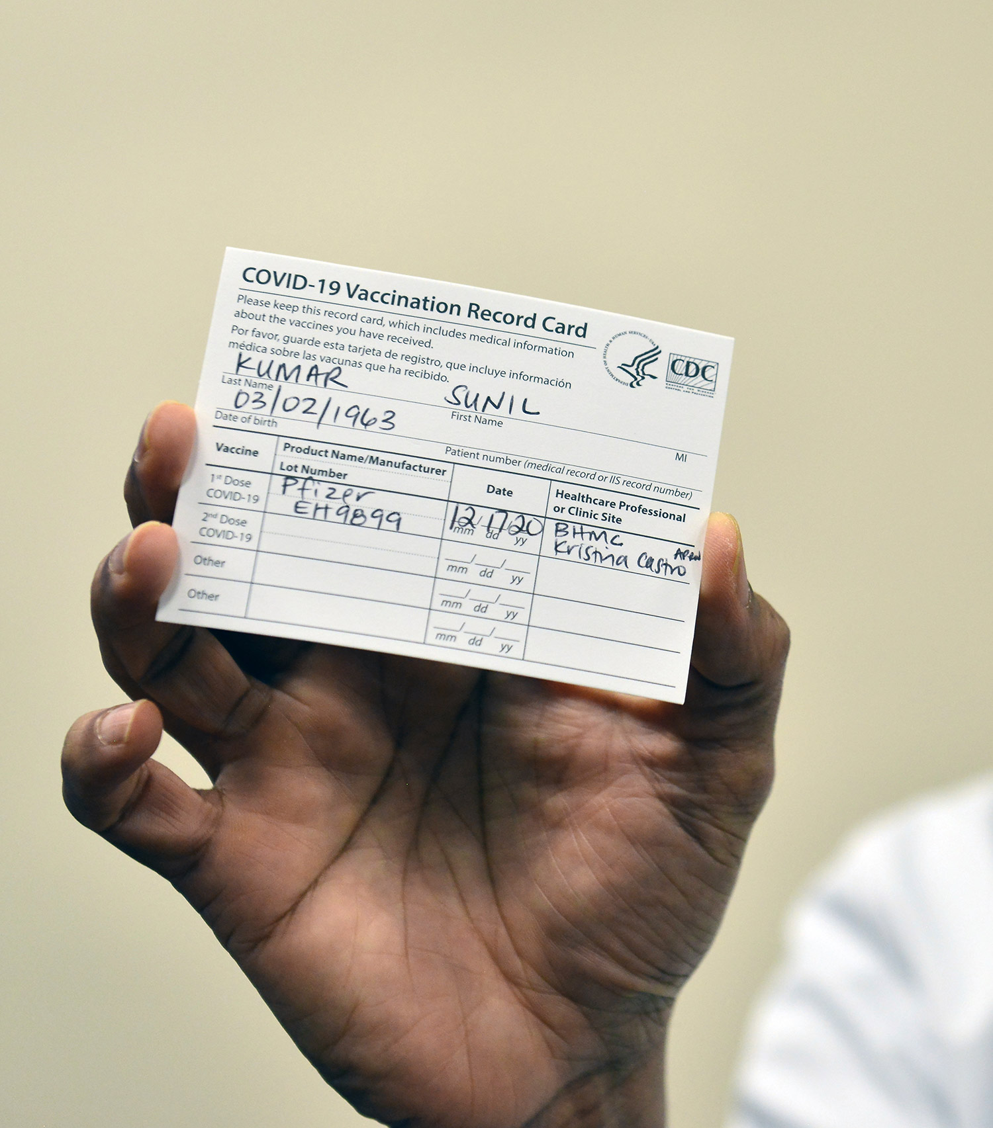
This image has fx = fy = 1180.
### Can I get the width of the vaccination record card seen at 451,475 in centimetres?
Roughly 10.0 centimeters

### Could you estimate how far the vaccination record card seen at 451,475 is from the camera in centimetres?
Roughly 22.8 centimeters

